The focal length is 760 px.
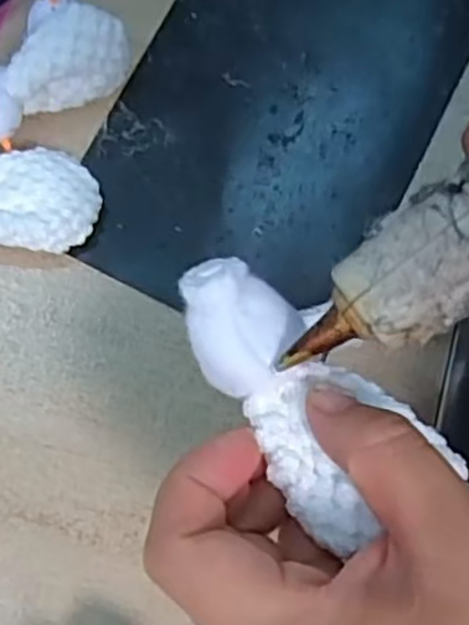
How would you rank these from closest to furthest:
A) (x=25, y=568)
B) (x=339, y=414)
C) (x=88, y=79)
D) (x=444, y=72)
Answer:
(x=339, y=414) < (x=25, y=568) < (x=88, y=79) < (x=444, y=72)

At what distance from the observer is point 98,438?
0.968ft

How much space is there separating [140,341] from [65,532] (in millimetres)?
80

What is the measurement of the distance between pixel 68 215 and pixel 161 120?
6.3cm

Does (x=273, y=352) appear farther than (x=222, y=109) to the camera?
No

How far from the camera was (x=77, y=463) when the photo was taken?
292 mm

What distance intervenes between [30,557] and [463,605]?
0.17m

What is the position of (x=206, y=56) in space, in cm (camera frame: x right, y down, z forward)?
(-1.3, -11.3, 34.0)

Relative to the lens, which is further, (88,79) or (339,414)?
(88,79)

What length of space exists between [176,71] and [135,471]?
0.573ft

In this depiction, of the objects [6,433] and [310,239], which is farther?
[310,239]

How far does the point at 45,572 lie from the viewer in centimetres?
28.2

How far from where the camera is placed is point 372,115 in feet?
1.11

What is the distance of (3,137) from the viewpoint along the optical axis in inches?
12.03

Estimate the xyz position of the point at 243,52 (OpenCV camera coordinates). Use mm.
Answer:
(3, -114, 340)

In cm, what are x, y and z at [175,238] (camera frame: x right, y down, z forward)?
(-2.5, -3.1, 31.6)

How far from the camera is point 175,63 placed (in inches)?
13.30

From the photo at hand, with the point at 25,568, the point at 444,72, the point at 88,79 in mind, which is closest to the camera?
the point at 25,568

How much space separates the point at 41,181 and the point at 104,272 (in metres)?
0.04

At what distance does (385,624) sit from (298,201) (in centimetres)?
20.0

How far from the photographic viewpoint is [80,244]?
1.011ft

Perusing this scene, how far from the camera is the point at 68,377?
0.30 metres

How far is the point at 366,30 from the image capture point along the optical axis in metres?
0.35
